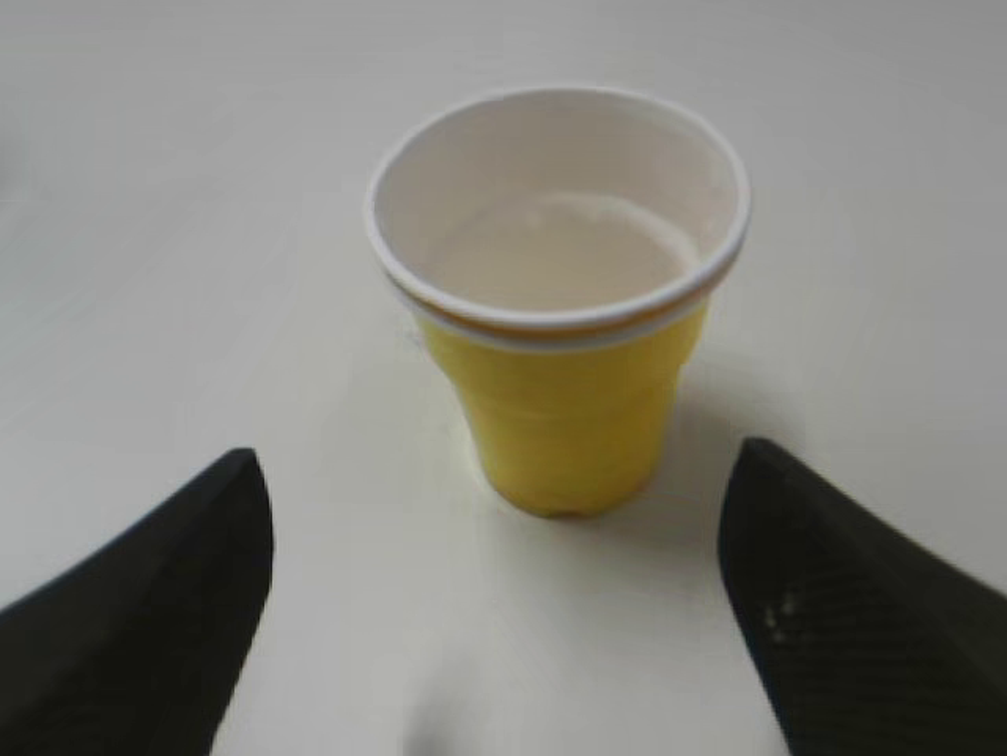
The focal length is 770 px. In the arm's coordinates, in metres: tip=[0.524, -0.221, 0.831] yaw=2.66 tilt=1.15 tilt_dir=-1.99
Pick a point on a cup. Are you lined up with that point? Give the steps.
Cup: at (564, 389)
Going straight down, the gripper lands at: (532, 647)
Offset right in the picture ≈ 0.011 m
Offset up in the picture ≈ 0.022 m
Picture right, in the arm's axes = (cos(yaw), sin(yaw)) = (cos(2.66), sin(2.66)) = (-0.886, 0.463)
Picture up, in the arm's axes = (-sin(yaw), cos(yaw)) = (-0.463, -0.886)
Move = offset right * picture right + offset up * picture up = 0.011 * (-0.886, 0.463) + 0.022 * (-0.463, -0.886) = (-0.020, -0.014) m
New position = tip + move = (0.524, -0.221) + (-0.020, -0.014) = (0.504, -0.235) m
Length of the move = sqrt((-0.020)^2 + (-0.014)^2) = 0.024 m
Lined up (within 0.02 m)? 0.024 >= 0.02, so no
